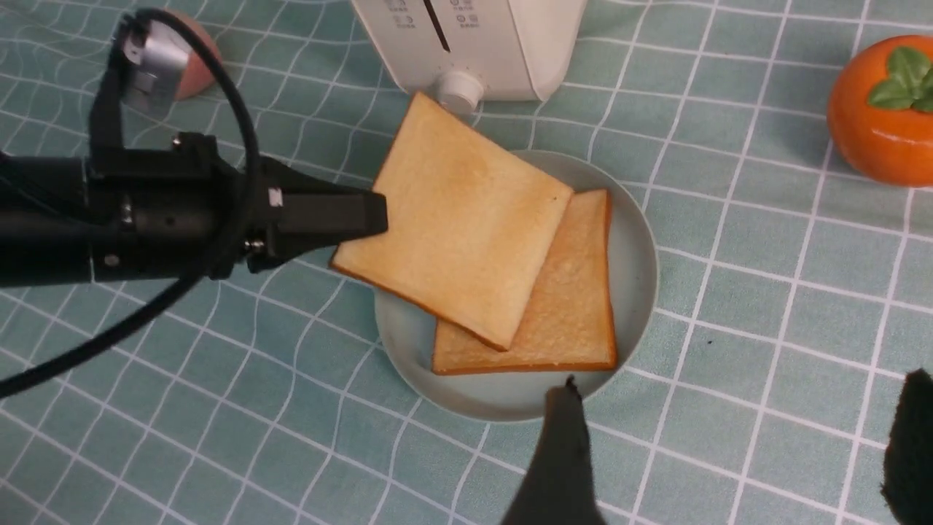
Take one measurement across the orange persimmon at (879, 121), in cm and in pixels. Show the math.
Real size ≈ 7.8 cm
Opposite edges: (879, 41), (879, 181)
Size in the image = 181 - 41 = 140 px
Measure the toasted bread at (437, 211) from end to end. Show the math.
Real size ≈ 11.6 cm
Opposite edges: (375, 180), (543, 263)
Size in the image = √((543 - 375)² + (263 - 180)²) = 187 px
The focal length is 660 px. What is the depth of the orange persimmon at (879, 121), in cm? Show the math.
Distance = focal length · real size / size in the image = 660 · 7.8 / 140 = 36.8 cm
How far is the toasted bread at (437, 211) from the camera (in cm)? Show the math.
Distance = focal length · real size / size in the image = 660 · 11.6 / 187 = 40.9 cm
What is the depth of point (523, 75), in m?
0.448
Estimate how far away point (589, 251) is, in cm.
41.6
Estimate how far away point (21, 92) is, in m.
0.718
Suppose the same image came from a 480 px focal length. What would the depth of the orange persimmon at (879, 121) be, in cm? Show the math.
Distance = focal length · real size / size in the image = 480 · 7.8 / 140 = 26.7 cm
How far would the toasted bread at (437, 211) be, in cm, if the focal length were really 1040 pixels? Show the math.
Distance = focal length · real size / size in the image = 1040 · 11.6 / 187 = 64.5 cm
